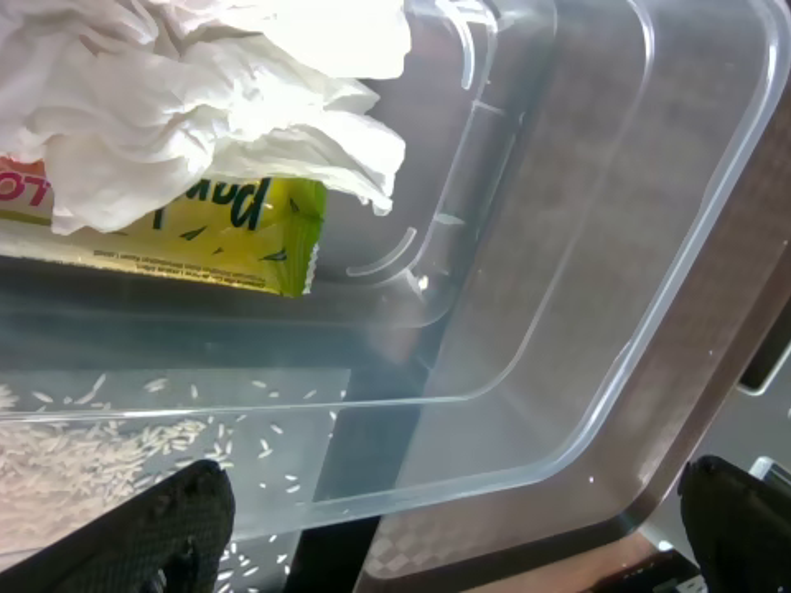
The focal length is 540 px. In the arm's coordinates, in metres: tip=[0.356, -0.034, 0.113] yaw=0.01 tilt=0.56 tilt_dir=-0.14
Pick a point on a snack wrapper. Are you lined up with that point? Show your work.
Snack wrapper: at (234, 236)
Where the gripper would land: (295, 277)
Error right in the picture ~ -0.014 m
Error up in the picture ~ 0.015 m
Picture right, in the arm's axes = (cos(yaw), sin(yaw)) = (cos(0.01), sin(0.01)) = (1.000, 0.010)
Picture up, in the arm's axes = (-sin(yaw), cos(yaw)) = (-0.010, 1.000)
Move = error right * picture right + error up * picture up = -0.014 * (1.000, 0.010) + 0.015 * (-0.010, 1.000) = (-0.014, 0.015) m
New position = tip + move = (0.356, -0.034) + (-0.014, 0.015) = (0.342, -0.019) m
Distance to move = sqrt((-0.014)**2 + 0.015**2) = 0.021 m
Lined up (within 0.02 m)? 0.021 >= 0.02, so no
